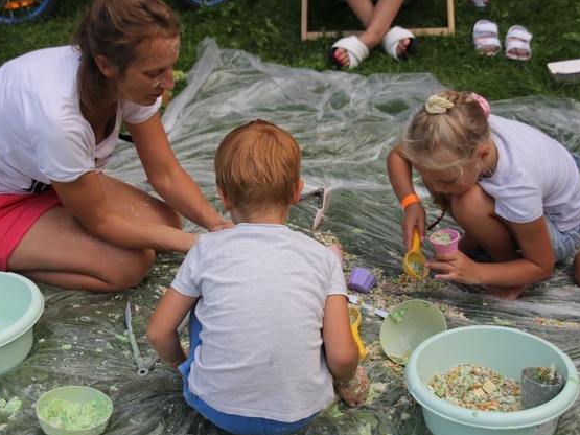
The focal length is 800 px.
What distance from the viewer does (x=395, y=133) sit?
3280 mm

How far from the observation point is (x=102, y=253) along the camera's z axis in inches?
97.9

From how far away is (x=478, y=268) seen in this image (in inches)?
92.0

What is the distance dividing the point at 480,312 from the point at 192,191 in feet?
3.28

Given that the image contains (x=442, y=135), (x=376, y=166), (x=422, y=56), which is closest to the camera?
(x=442, y=135)

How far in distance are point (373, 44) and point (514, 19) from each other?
847 millimetres

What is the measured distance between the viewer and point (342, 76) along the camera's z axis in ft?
11.9

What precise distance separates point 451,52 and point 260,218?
2.49 metres

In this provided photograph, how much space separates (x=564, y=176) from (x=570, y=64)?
1.54m

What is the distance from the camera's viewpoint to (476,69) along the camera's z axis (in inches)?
151

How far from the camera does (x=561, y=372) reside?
191 cm

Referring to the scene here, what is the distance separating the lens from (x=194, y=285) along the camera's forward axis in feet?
5.99

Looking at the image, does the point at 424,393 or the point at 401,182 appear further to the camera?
the point at 401,182

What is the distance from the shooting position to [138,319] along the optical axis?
242 centimetres

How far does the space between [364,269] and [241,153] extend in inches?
37.4

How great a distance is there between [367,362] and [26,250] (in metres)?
1.11

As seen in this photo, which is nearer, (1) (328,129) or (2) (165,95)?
(2) (165,95)

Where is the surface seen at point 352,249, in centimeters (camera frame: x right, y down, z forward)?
(22, 11, 276)

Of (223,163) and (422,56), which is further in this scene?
(422,56)

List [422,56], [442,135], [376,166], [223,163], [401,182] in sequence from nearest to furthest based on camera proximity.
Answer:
[223,163] → [442,135] → [401,182] → [376,166] → [422,56]

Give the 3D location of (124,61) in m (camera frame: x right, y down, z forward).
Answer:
(-0.44, -0.41, 2.11)

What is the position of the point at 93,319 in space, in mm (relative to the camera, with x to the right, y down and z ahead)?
(-591, 307, 2411)

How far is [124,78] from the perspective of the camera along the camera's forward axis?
2.16 m
